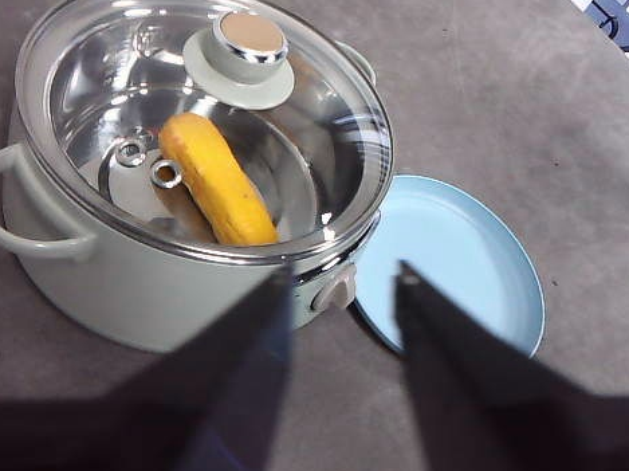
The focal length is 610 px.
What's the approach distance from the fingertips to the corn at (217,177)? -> Roughly 26.0 centimeters.
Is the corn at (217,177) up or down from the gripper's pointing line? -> Down.
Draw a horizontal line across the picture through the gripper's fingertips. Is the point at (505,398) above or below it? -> Below.
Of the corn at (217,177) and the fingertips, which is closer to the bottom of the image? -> The fingertips.
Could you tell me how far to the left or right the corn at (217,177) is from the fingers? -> Left 8.5 centimeters.
